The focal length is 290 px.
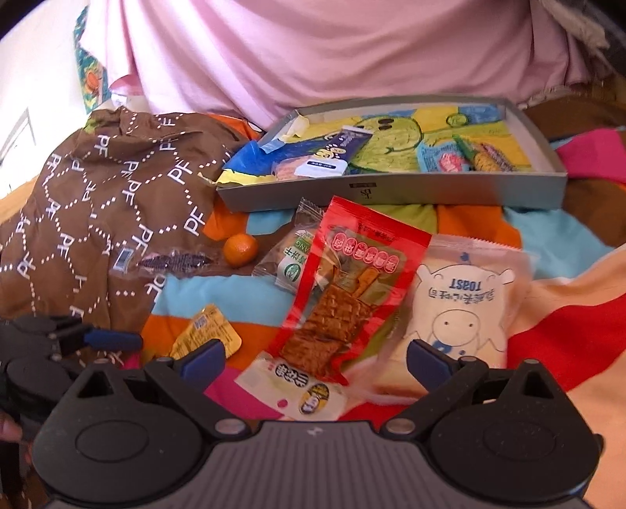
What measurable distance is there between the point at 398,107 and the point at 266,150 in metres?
0.219

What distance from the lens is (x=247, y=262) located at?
27.5 cm

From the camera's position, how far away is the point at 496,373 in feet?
0.249

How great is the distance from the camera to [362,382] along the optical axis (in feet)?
0.593

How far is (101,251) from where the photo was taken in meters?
0.283

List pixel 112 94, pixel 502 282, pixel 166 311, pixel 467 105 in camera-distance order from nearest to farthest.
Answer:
pixel 502 282 < pixel 166 311 < pixel 467 105 < pixel 112 94

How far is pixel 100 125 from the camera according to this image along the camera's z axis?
1.276ft

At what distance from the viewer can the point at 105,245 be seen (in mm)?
284

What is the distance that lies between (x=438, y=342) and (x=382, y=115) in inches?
14.81

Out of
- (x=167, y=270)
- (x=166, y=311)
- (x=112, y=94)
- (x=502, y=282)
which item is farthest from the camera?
(x=112, y=94)

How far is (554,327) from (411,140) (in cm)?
28.3

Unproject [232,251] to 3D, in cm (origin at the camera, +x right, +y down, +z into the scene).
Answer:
(-8.0, -1.9, 27.0)

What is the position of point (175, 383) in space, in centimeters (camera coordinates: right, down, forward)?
(-4.0, 3.1, 7.1)

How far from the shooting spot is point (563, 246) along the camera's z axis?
165mm

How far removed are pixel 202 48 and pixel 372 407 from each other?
1.931 ft

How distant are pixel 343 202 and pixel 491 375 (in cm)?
17.1

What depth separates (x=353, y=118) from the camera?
42.3cm

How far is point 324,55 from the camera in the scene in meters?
0.381

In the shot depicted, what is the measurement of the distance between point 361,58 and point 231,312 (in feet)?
1.384

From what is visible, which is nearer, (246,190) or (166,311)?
(166,311)

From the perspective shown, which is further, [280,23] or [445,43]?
[280,23]

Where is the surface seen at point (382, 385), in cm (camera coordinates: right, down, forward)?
(4.0, 6.8, 16.2)

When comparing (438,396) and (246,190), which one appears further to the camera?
(246,190)
